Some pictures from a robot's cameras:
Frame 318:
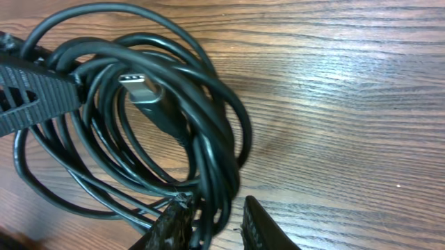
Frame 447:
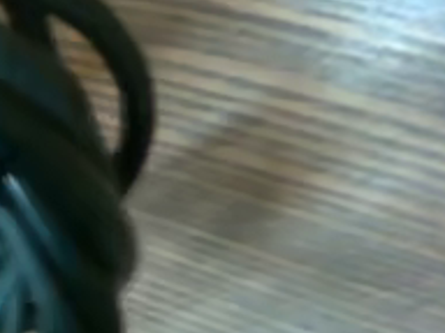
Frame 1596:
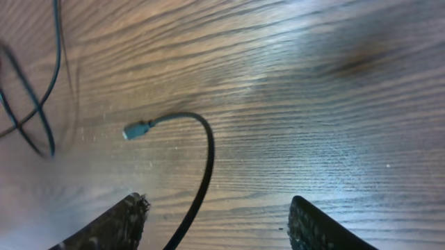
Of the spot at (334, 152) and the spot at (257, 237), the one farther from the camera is the spot at (257, 237).
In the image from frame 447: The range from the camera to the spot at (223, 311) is 8.0 inches.
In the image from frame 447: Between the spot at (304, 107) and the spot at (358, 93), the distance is 0.5 inches.
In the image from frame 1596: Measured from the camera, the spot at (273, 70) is 5.7 inches away.
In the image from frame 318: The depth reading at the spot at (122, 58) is 3.2 inches.
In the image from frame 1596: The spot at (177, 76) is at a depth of 7.0 inches.
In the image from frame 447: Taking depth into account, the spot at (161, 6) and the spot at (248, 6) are 0.9 inches apart.
